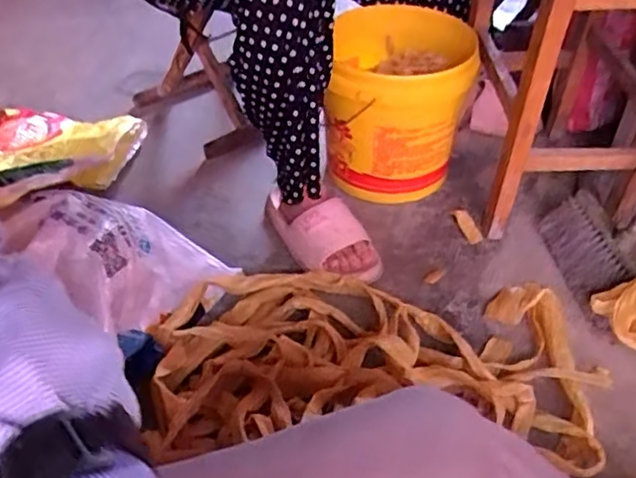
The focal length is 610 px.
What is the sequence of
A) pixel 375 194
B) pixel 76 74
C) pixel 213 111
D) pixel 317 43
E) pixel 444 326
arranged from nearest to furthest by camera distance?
pixel 317 43 < pixel 444 326 < pixel 375 194 < pixel 213 111 < pixel 76 74

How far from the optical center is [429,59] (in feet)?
3.436

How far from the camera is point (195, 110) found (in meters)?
1.222

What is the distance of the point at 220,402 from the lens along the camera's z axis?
2.377ft

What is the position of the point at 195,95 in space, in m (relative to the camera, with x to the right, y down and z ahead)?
(-0.247, -0.287, 1.239)

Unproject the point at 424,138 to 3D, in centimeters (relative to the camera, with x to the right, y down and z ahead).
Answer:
(16.5, -15.4, 95.4)

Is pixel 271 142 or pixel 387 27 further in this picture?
pixel 387 27

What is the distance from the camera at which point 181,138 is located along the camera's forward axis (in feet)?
4.092

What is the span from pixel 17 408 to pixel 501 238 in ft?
2.798

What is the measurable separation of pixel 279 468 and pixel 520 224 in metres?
0.750

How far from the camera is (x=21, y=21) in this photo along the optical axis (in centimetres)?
150.2

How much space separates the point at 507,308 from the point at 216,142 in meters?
0.628

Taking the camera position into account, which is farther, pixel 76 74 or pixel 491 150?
pixel 76 74

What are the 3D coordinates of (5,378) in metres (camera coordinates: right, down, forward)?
(-0.120, 0.053, 0.233)

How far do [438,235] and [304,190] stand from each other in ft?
0.893

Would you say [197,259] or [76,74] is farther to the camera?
[76,74]

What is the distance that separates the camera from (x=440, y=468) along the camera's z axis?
1.136ft

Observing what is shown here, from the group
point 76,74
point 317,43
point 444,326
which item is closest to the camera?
point 317,43

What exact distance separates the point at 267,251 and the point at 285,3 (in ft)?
1.342

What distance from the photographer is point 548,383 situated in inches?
30.11

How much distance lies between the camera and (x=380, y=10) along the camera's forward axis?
3.466 ft

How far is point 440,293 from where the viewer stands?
89.4cm

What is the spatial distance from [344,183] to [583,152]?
0.385 m
